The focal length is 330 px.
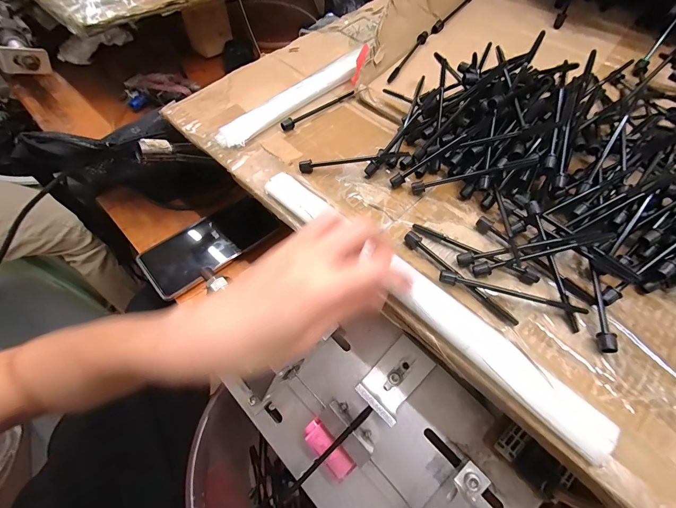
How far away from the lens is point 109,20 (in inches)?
17.50

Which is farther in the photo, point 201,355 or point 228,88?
point 228,88

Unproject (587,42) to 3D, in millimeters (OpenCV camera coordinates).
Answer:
(295, -250, 384)

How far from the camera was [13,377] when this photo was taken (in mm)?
244

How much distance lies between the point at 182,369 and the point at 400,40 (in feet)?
1.335

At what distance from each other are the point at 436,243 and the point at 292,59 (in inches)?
12.36

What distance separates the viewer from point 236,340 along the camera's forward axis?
169mm

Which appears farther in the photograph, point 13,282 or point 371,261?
point 13,282

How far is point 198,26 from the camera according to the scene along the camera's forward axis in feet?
1.866

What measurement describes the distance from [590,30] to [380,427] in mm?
505

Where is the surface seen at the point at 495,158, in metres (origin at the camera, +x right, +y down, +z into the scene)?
(0.137, -0.083, 0.281)

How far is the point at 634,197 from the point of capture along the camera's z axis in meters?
0.249

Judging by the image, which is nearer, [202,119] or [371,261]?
[371,261]

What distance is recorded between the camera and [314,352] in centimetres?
31.3

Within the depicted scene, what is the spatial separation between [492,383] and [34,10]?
980 millimetres

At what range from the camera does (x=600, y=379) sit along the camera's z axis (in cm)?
21.0

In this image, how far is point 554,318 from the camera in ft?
0.762

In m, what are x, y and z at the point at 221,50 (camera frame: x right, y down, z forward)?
(-0.229, -0.399, 0.640)

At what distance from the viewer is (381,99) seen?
348 mm

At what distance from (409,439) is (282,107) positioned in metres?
0.342

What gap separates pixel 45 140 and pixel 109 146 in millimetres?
60

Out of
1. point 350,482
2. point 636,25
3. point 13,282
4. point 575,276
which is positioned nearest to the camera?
point 575,276

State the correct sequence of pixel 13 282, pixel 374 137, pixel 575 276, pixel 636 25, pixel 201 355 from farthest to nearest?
pixel 13 282, pixel 636 25, pixel 374 137, pixel 575 276, pixel 201 355
